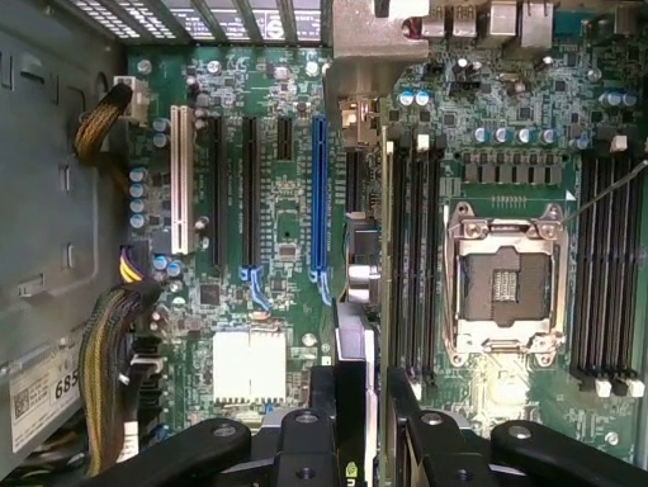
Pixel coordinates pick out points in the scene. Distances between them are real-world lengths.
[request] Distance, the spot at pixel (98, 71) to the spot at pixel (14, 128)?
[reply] About 3.4 in, straight-line.
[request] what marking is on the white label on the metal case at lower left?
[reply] a barcode and large printed digits
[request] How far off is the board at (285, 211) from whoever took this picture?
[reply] About 11.9 in from the camera.
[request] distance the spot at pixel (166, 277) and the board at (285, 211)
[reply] Approximately 3.2 in.
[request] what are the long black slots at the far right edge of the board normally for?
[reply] holding RAM modules
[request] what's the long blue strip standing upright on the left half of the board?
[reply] It's a blue expansion card slot.
